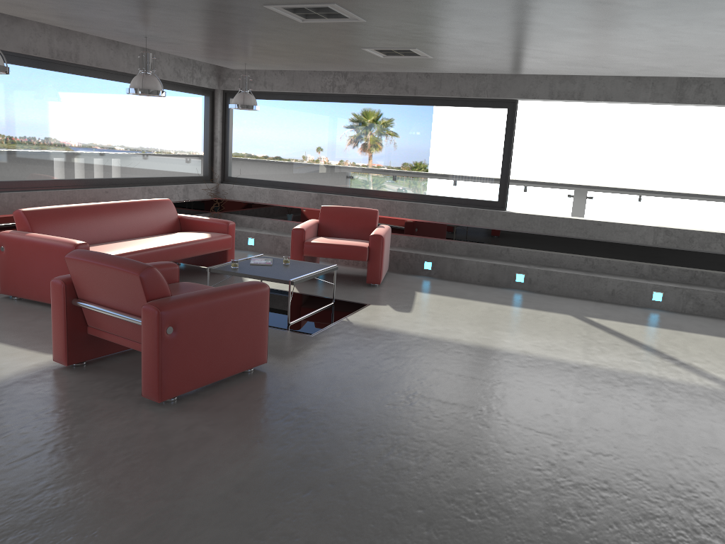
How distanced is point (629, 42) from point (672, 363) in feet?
9.09

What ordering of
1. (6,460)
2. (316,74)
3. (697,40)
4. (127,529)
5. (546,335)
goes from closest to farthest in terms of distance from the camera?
1. (127,529)
2. (6,460)
3. (697,40)
4. (546,335)
5. (316,74)

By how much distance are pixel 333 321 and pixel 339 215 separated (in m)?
2.65

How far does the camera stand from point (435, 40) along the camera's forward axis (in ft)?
17.7

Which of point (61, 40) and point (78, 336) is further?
point (61, 40)

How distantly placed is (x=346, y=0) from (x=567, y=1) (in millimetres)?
1397

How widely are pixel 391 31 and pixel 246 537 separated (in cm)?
401

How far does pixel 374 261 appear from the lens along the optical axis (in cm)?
777

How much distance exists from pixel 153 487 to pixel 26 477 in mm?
637

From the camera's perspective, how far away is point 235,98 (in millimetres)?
7924

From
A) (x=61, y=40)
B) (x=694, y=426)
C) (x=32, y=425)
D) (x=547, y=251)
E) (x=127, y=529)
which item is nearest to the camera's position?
(x=127, y=529)

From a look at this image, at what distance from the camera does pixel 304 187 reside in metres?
9.87

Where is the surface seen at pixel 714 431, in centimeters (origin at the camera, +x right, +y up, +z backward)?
(234, -106, -417)

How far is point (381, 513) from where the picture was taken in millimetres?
2987

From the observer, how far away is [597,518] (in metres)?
3.06

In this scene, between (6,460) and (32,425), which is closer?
(6,460)

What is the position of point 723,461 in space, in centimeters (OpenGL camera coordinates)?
(216, -113, -375)

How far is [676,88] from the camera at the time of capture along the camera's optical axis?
24.8 ft

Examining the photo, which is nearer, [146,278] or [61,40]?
[146,278]

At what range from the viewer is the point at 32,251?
5961 millimetres

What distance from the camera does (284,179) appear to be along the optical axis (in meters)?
10.0

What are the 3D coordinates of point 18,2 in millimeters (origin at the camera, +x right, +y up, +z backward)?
(-2706, 2120, -4942)

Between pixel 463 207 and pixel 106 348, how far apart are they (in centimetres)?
555
